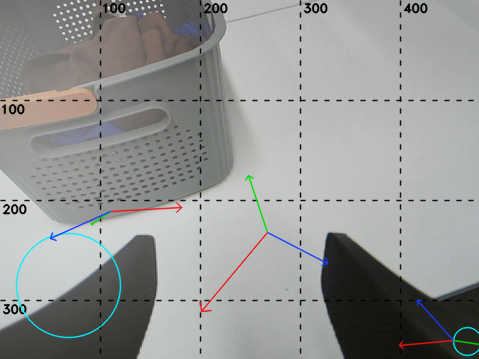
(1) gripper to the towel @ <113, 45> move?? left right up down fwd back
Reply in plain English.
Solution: Looks like 0.136 metres to the left, 0.048 metres up and 0.340 metres forward.
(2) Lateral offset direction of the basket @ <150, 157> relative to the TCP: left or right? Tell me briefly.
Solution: Going by the photo, left.
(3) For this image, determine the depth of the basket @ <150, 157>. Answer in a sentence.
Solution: The depth is 0.371 metres.
